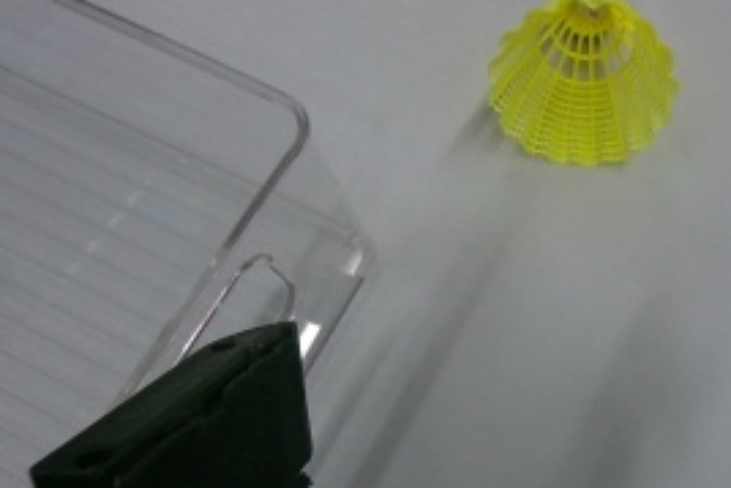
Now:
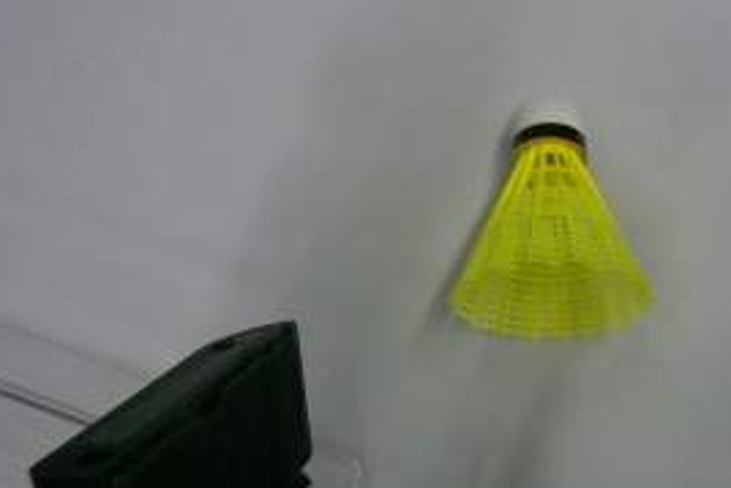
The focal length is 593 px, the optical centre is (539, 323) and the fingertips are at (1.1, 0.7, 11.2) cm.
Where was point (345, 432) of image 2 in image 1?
[365, 224]
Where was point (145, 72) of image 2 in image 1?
out of view
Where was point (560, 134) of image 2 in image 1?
out of view
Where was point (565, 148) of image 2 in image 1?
out of view
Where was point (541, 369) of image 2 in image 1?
[563, 191]
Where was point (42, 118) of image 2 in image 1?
out of view
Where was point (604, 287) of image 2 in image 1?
[629, 115]
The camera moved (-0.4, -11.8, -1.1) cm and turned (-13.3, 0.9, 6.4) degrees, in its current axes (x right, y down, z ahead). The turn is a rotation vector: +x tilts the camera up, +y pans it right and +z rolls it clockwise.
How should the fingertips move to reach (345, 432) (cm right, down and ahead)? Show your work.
Same point in image 1: (365, 224)
Lens distortion: small
Without the rotation = (365, 224) rotated by (13.3, -0.9, -6.4) degrees = (324, 96)
Parallax in y = 96 - 432 = -336 px
Pixels from centre = 96 - 323 = -227 px
Depth = (focal length × move down - pixels from centre × move ahead) / parallax = (593 × (-11.8) - (-227) × (-1.1)) / (-336) = (-6997.4 - 249.7) / (-336) = -7247.1 / (-336) = 21.6 cm
Right of the camera = (x - centre x) × depth / focal length = (345 - 539) × 21.6 / 593 = -7.1 cm
Down from the camera = (y - centre y) × depth / focal length = (432 - 323) × 21.6 / 593 = 4.0 cm
From the fingertips = (right, down, depth) - fingertips = (-7.1, 4.0, 21.6) - (1.1, 0.7, 11.2) = (-8.2, 3.3, 10.4) cm
If I closed now, would that point be between the fingertips? no
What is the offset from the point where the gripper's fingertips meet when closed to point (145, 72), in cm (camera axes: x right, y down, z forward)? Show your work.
Same point in image 1: out of view, so can't triangulate
Depth ≈ 22.1 cm
Right of the camera ≈ -14.9 cm
Down from the camera ≈ -9.5 cm
From the fingertips = (right, down, depth) - fingertips = (-14.9, -9.5, 22.1) - (1.1, 0.7, 11.2) = (-16.0, -10.2, 10.9) cm
If I closed now, would that point be between the fingertips? no
